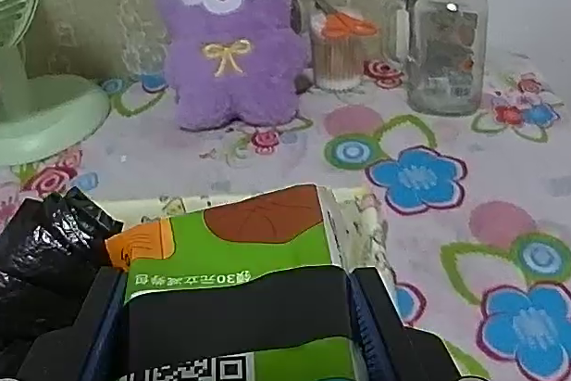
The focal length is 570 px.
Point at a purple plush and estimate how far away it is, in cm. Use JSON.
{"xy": [233, 61], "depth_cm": 52.0}
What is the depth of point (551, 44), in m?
0.61
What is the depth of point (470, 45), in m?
0.47
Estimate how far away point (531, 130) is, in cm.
48.1
